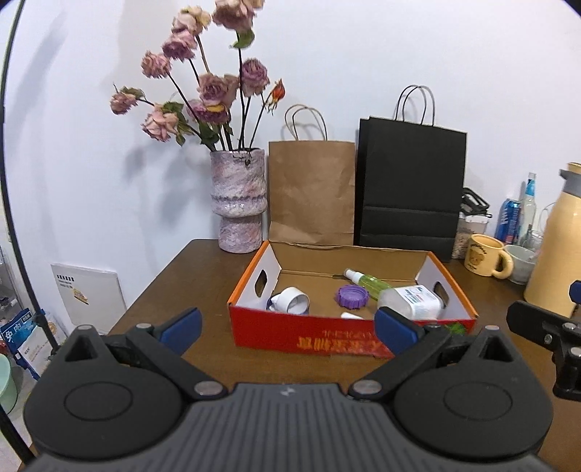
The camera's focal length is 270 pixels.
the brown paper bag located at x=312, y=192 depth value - 62.2 cm.
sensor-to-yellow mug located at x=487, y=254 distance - 51.3 cm.
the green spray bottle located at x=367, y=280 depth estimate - 47.2 cm.
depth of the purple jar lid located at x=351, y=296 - 43.6 cm.
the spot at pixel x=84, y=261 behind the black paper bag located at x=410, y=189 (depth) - 26.5 cm.
